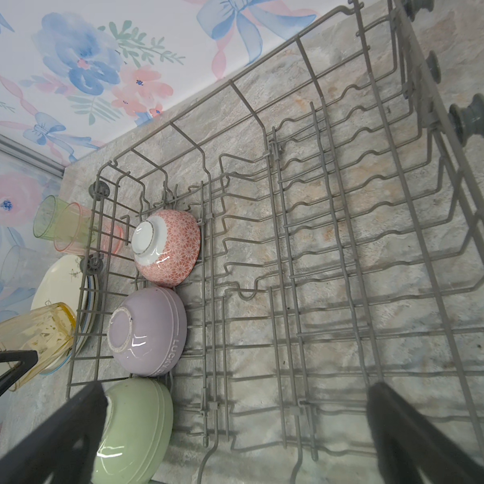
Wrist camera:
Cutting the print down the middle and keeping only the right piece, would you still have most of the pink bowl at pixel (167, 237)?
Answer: no
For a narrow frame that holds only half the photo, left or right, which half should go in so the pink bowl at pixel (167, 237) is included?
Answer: left
